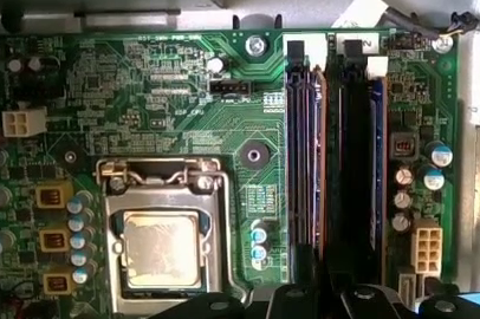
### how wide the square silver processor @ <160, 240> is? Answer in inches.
1.2 in

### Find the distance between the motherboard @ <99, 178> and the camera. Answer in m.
0.187 m

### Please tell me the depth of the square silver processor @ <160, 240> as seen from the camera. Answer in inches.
7.4 in

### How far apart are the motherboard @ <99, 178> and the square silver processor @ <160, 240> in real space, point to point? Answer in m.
0.035 m

